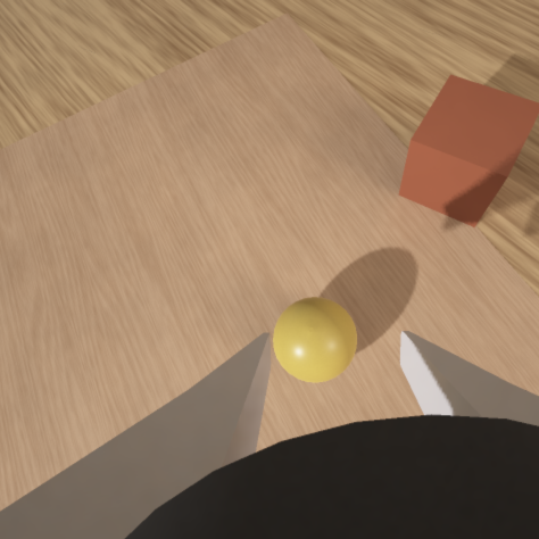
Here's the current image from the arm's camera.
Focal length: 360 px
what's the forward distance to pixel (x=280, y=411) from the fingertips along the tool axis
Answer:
5.3 centimetres.
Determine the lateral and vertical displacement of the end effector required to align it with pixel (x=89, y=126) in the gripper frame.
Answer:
Left: 18.0 centimetres, then up: 10.8 centimetres.
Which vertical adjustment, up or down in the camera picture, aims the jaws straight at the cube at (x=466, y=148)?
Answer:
Up.
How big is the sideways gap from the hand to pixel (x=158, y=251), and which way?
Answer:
Left: 10.7 centimetres.
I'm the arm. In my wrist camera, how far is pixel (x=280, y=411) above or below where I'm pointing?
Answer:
Down: 5.8 centimetres.
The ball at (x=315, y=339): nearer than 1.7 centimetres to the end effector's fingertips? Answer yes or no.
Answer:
No.
